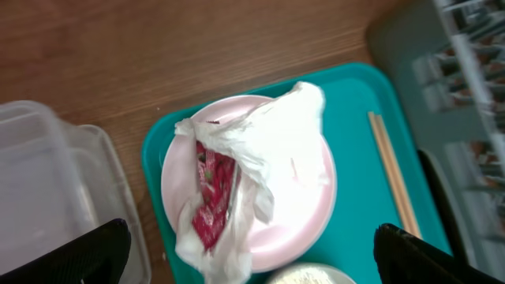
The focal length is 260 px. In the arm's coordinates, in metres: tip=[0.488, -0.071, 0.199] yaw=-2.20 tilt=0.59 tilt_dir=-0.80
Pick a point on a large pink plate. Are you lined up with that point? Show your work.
Large pink plate: at (279, 240)
Spot straight below the gripper: (235, 199)
Error right in the image: about 0.053 m
Error up in the image: about -0.051 m
Image right, in the arm's axes = (cos(yaw), sin(yaw)) = (cos(-2.20), sin(-2.20)) = (-0.589, -0.808)
Image up, in the arm's axes = (-sin(yaw), cos(yaw)) = (0.808, -0.589)
Move = error right * image right + error up * image up = 0.053 * (-0.589, -0.808) + (-0.051) * (0.808, -0.589) = (-0.072, -0.013) m
New position = tip + move = (0.488, -0.071) + (-0.072, -0.013) = (0.416, -0.084) m
Distance to move = sqrt((-0.072)^2 + (-0.013)^2) = 0.073 m
Lined up (within 0.02 m)? 0.073 >= 0.02, so no
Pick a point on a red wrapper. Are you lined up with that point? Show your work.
Red wrapper: at (216, 164)
Spot straight below the gripper: (235, 199)
Error right in the image: about -0.017 m
Error up in the image: about 0.032 m
Image right, in the arm's axes = (cos(yaw), sin(yaw)) = (cos(-2.20), sin(-2.20)) = (-0.589, -0.808)
Image up, in the arm's axes = (-sin(yaw), cos(yaw)) = (0.808, -0.589)
Move = error right * image right + error up * image up = -0.017 * (-0.589, -0.808) + 0.032 * (0.808, -0.589) = (0.036, -0.005) m
New position = tip + move = (0.488, -0.071) + (0.036, -0.005) = (0.524, -0.076) m
Distance to move = sqrt(0.036^2 + (-0.005)^2) = 0.036 m
Lined up (within 0.02 m)? 0.036 >= 0.02, so no
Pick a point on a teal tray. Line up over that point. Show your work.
Teal tray: at (357, 87)
Spot straight below the gripper: (235, 199)
Error right in the image: about 0.154 m
Error up in the image: about 0.133 m
Image right, in the arm's axes = (cos(yaw), sin(yaw)) = (cos(-2.20), sin(-2.20)) = (-0.589, -0.808)
Image up, in the arm's axes = (-sin(yaw), cos(yaw)) = (0.808, -0.589)
Move = error right * image right + error up * image up = 0.154 * (-0.589, -0.808) + 0.133 * (0.808, -0.589) = (0.017, -0.203) m
New position = tip + move = (0.488, -0.071) + (0.017, -0.203) = (0.505, -0.274) m
Distance to move = sqrt(0.017^2 + (-0.203)^2) = 0.204 m
Lined up already (within 0.02 m)? 0.204 >= 0.02, so no
